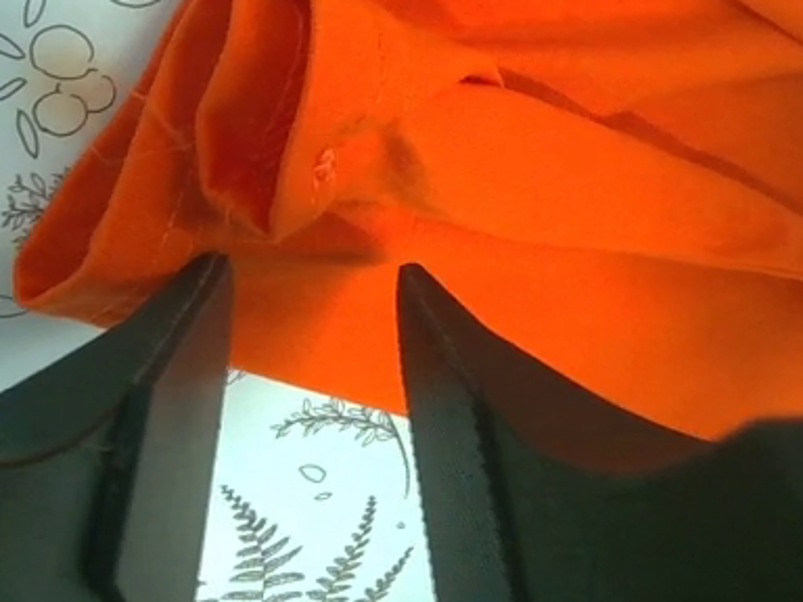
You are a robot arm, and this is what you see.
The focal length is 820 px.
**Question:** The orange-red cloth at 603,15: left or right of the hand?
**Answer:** Right

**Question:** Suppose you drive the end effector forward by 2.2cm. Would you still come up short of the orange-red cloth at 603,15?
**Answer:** Yes

